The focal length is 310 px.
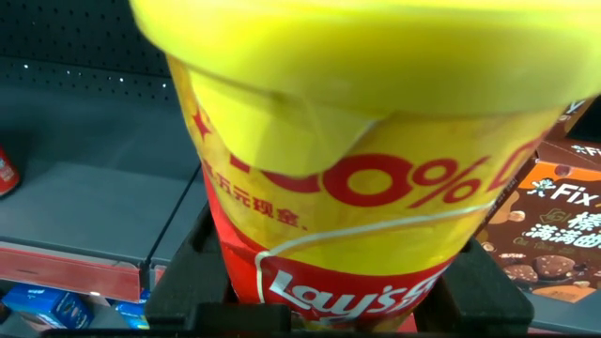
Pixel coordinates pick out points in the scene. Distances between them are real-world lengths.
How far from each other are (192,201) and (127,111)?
223mm

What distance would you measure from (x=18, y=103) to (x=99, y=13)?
0.209m

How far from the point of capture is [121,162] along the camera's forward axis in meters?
0.394

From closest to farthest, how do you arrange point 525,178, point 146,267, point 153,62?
point 525,178 < point 146,267 < point 153,62

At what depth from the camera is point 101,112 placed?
46.6cm

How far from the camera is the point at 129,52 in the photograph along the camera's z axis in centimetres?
44.4

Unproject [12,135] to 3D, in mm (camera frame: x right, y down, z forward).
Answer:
(-406, -42, 421)

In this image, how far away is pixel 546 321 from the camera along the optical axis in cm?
28.6

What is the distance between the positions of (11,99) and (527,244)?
70.9 centimetres

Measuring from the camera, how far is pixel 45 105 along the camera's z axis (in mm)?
471

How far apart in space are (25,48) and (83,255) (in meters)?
0.378

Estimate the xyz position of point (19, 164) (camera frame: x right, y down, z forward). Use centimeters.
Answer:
(-36.2, -0.1, 38.4)

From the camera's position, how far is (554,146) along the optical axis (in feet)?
0.697

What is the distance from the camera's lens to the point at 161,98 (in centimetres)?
47.6

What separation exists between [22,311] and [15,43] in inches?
17.92

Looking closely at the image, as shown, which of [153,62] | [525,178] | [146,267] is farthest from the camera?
[153,62]

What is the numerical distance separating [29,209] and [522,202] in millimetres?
480

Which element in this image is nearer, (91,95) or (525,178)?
(525,178)

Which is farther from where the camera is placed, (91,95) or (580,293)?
(91,95)

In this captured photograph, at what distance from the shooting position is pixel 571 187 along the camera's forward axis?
0.211 m

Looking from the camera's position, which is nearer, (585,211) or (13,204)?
(585,211)

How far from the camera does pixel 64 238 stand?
31.3 cm

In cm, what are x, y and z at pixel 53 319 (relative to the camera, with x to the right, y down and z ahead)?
(-44.2, 27.3, 53.4)
